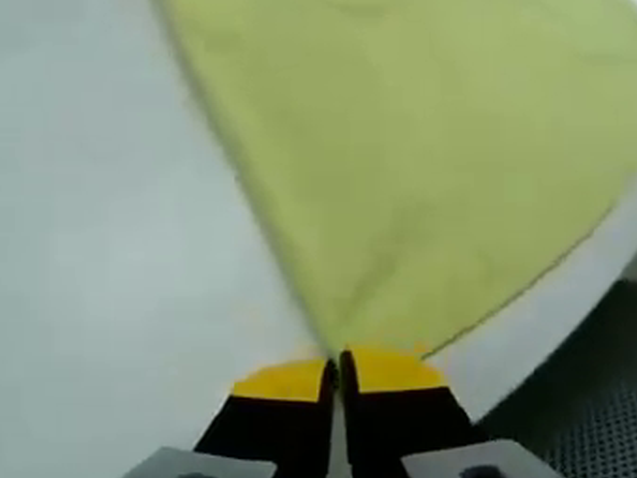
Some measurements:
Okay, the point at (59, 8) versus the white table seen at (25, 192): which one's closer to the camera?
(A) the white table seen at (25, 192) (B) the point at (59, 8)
(A) the white table seen at (25, 192)
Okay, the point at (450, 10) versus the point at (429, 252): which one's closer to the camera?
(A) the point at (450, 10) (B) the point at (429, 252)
(B) the point at (429, 252)
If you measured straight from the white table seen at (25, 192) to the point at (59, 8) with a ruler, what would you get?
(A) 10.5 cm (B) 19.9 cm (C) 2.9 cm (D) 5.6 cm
(A) 10.5 cm
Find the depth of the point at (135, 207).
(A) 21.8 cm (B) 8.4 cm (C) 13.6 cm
(C) 13.6 cm
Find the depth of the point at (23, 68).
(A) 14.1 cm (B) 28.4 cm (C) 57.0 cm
(A) 14.1 cm
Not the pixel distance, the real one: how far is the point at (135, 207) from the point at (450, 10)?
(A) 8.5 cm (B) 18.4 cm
(B) 18.4 cm
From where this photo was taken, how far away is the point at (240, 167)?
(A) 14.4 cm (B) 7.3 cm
(A) 14.4 cm
